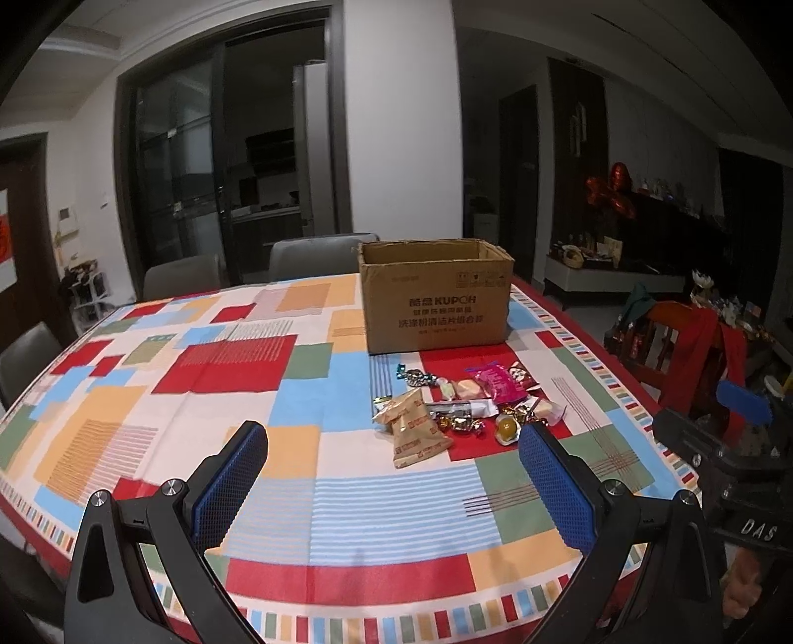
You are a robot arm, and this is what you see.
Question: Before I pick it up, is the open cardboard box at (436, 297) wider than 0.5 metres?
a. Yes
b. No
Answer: b.

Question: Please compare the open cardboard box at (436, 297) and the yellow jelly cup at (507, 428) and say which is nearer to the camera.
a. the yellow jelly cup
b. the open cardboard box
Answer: a.

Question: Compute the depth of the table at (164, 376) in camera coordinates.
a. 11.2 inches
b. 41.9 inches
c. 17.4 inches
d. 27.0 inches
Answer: c.

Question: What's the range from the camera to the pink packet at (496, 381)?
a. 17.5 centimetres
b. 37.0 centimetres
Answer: b.

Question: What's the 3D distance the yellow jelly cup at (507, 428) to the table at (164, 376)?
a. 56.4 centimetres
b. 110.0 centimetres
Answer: a.

